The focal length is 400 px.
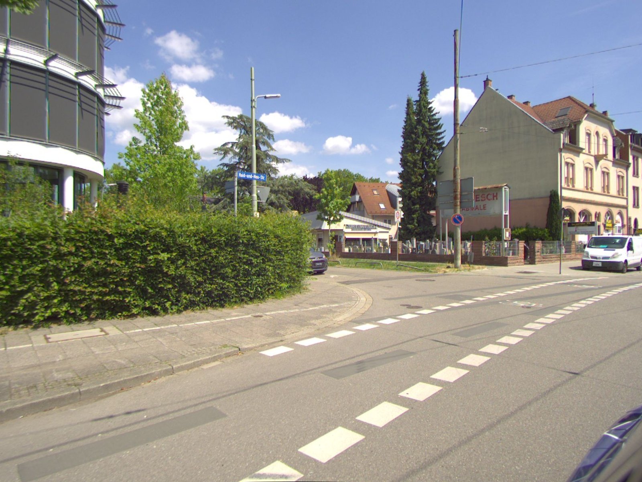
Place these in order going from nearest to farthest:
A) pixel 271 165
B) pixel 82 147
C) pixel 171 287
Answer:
pixel 171 287
pixel 82 147
pixel 271 165

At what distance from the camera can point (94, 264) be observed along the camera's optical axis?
6.82m

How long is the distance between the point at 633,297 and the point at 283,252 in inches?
360

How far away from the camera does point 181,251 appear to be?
25.7 ft

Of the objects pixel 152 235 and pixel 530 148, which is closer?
pixel 152 235

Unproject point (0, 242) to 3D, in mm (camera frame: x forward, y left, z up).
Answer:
(5975, 5048, -18)

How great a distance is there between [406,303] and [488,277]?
8507 mm

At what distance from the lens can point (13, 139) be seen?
12.4m

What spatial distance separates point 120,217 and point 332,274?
11002 millimetres

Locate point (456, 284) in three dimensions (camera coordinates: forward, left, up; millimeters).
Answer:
(13767, -4543, -1406)

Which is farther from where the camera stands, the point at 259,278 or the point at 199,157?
the point at 199,157

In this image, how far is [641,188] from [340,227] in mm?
35719

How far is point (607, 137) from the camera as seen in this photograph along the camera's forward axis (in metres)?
41.2

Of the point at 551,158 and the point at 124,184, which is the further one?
the point at 551,158

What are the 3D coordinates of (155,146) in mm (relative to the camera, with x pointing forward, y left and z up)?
(18528, 7911, 4351)

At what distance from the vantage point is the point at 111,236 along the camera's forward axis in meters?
7.03

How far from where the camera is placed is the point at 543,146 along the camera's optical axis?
35918 millimetres

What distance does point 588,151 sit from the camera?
3817cm

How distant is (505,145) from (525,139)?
1.76 metres

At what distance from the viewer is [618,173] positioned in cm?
4253

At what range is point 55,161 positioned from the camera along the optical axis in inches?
528

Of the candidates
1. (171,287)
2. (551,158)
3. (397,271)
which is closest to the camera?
(171,287)

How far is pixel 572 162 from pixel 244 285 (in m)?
36.9
